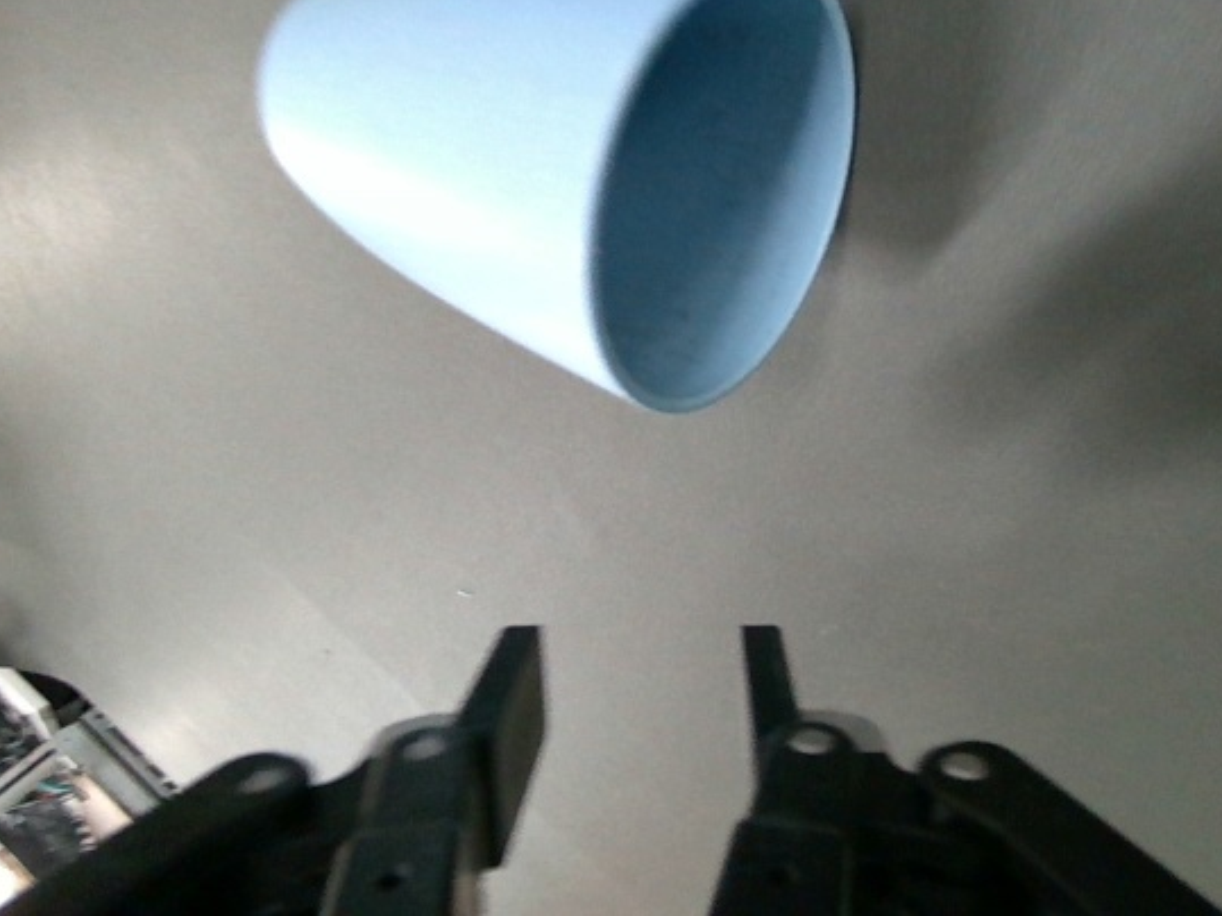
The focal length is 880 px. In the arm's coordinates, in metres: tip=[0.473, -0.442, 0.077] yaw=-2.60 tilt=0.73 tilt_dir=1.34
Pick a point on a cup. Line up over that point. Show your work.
Cup: pixel (586, 134)
Spot straight below the gripper: (830, 466)
Offset right in the picture ~ -0.014 m
Offset up in the picture ~ 0.103 m
Picture right, in the arm's axes = (cos(yaw), sin(yaw)) = (cos(-2.60), sin(-2.60)) = (-0.857, -0.516)
Picture up, in the arm's axes = (-sin(yaw), cos(yaw)) = (0.516, -0.857)
Move = offset right * picture right + offset up * picture up = -0.014 * (-0.857, -0.516) + 0.103 * (0.516, -0.857) = (0.065, -0.081) m
Goal = tip + move = (0.473, -0.442) + (0.065, -0.081) = (0.538, -0.523) m
Distance to move = sqrt(0.065**2 + (-0.081)**2) = 0.104 m
Lined up already (within 0.02 m)? 0.104 >= 0.02, so no
